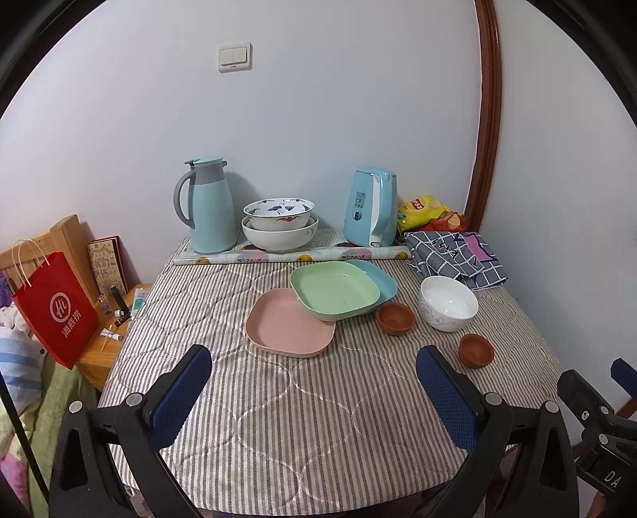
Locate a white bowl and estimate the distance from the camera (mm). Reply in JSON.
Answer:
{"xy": [448, 303], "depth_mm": 432}

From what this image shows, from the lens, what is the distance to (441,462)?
21.5 centimetres

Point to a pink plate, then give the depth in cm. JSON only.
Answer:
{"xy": [288, 324], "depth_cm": 40.9}

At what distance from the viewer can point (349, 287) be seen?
17.65 inches

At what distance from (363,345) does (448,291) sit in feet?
0.703

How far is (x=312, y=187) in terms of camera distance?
0.674 m

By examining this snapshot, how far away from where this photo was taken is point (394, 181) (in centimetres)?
53.0

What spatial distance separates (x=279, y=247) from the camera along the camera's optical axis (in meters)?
0.557

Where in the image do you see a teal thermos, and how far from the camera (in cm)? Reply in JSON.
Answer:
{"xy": [209, 205], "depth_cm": 52.8}

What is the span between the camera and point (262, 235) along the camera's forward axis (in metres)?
0.531

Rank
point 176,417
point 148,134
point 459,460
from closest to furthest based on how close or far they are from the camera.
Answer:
point 176,417 → point 459,460 → point 148,134

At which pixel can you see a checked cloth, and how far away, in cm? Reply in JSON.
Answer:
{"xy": [454, 255], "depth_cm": 55.1}

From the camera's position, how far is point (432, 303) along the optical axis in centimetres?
43.7

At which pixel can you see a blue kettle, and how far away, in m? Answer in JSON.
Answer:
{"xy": [372, 207], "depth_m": 0.569}

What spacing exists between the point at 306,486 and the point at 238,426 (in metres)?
0.116

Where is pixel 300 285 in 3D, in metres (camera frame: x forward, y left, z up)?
(0.444, 0.026, -0.016)

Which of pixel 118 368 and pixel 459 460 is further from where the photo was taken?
pixel 118 368

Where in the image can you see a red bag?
(55, 309)

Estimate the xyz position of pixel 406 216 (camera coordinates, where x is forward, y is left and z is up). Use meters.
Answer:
(0.657, -0.265, 0.174)

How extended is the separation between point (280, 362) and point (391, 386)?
0.169 metres

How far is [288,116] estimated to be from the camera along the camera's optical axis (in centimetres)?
55.3

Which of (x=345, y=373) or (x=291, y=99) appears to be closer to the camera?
(x=345, y=373)

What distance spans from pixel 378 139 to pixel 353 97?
0.477ft
